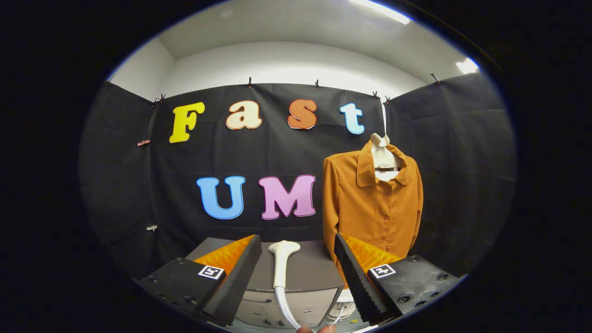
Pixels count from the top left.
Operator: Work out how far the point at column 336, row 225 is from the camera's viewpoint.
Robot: 0.422 m
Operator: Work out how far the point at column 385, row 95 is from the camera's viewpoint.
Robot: 1.147 m
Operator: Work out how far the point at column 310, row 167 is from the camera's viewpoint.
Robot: 0.958 m
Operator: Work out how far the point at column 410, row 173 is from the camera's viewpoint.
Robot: 0.440 m
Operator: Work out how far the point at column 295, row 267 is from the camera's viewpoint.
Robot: 0.395 m
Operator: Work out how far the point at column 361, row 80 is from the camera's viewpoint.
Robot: 1.097 m
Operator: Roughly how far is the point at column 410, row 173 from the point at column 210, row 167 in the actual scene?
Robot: 1.009 m
